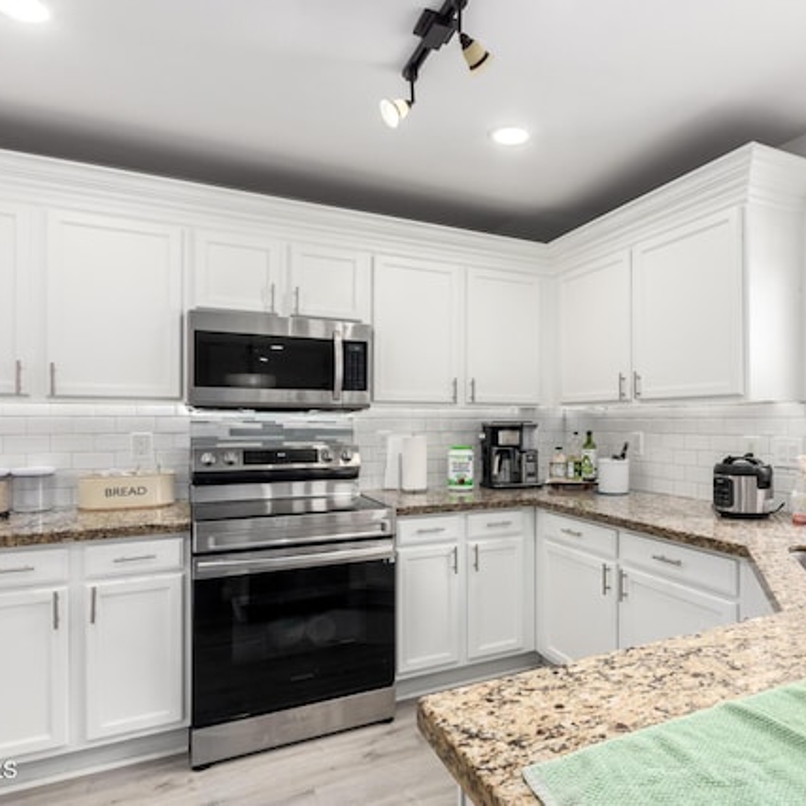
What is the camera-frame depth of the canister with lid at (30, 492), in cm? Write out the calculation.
Opposite edges: (33, 466), (33, 513)
Actual size across the line of sight ≈ 19.6 cm
Size in pixels = 513 - 466 = 47 px
Focal length ≈ 630 px
Depth = focal length * actual size / size in pixels = 630 * 19.6 / 47 = 262.7 cm
